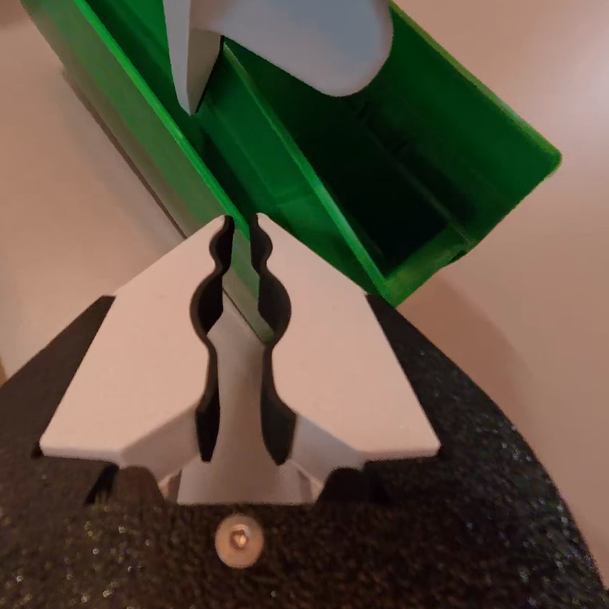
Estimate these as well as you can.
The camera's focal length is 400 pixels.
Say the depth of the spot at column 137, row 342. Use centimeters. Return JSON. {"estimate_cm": 8.0}
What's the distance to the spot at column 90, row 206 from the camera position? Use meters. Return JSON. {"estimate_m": 0.241}
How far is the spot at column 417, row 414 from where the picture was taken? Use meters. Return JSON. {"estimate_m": 0.076}
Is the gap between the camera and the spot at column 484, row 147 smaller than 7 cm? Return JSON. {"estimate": false}
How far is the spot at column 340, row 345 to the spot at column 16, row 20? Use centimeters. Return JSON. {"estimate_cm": 37.1}
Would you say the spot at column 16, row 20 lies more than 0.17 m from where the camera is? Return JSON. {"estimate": true}
